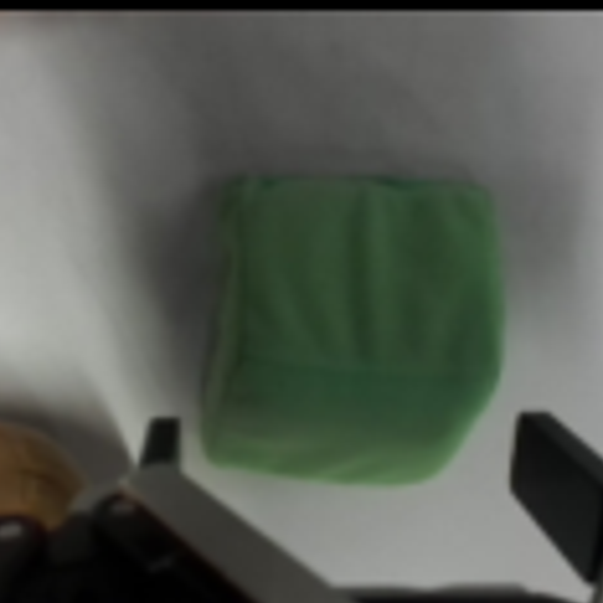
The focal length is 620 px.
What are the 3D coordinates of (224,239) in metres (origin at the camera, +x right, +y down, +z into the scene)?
(-0.022, -0.017, 0.177)

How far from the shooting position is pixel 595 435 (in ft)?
0.733

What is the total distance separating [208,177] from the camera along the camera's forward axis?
0.602 ft

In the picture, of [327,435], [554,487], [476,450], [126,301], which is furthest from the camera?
[476,450]

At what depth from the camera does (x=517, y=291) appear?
8.09 inches

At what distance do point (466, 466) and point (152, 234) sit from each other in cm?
13.3

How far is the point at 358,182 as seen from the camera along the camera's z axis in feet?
0.568

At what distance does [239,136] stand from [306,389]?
0.247 feet

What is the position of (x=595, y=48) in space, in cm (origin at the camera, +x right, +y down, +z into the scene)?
(8.0, -6.9, 18.8)

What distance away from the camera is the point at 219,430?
17.3 centimetres

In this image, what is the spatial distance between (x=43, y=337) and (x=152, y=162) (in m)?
0.065

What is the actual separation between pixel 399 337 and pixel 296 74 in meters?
0.079

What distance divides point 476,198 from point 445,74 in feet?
0.122

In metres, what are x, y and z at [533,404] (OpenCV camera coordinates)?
(0.076, 0.035, 0.217)

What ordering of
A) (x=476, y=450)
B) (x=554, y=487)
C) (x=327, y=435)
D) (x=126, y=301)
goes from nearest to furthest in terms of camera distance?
(x=554, y=487), (x=327, y=435), (x=126, y=301), (x=476, y=450)

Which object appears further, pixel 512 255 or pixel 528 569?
pixel 528 569

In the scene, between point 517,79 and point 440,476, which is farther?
point 440,476

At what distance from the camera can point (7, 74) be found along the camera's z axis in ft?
0.553

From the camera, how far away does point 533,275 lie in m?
0.205

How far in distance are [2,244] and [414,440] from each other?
0.133m

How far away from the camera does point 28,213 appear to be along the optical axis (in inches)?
7.05

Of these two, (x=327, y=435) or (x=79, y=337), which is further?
(x=79, y=337)

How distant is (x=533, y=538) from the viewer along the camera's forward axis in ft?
0.763
